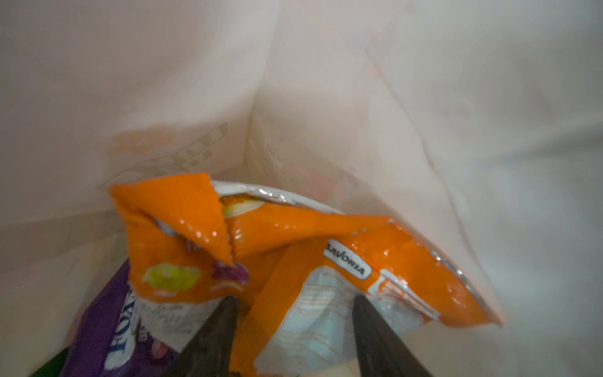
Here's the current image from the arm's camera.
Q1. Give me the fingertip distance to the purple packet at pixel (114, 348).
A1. It's 103 mm.

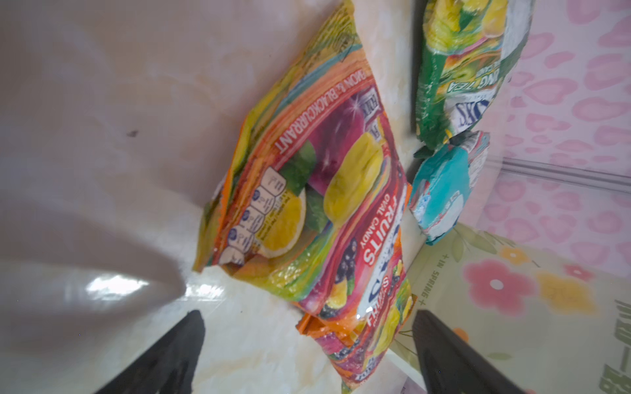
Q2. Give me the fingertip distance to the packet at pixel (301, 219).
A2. It's 42 mm.

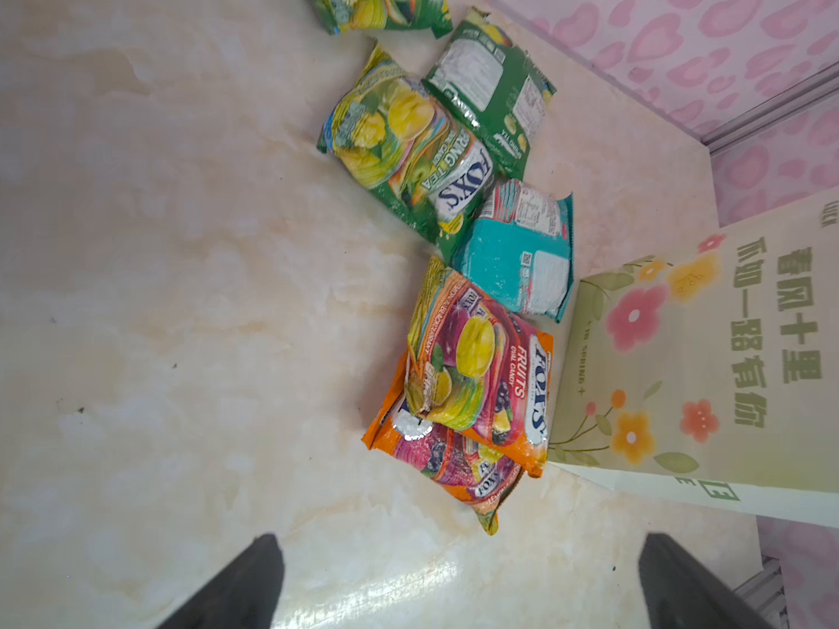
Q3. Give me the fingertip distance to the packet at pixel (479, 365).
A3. It's 201 mm.

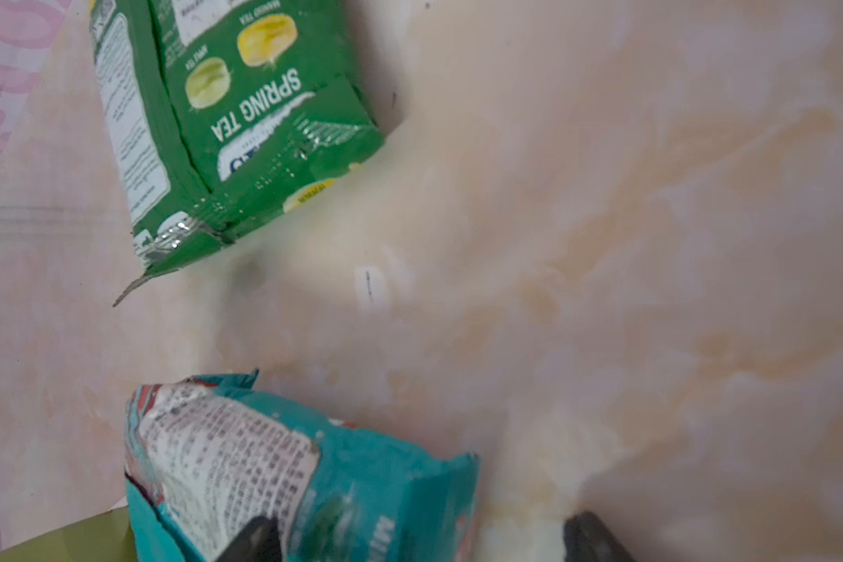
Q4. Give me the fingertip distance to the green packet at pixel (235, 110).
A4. It's 113 mm.

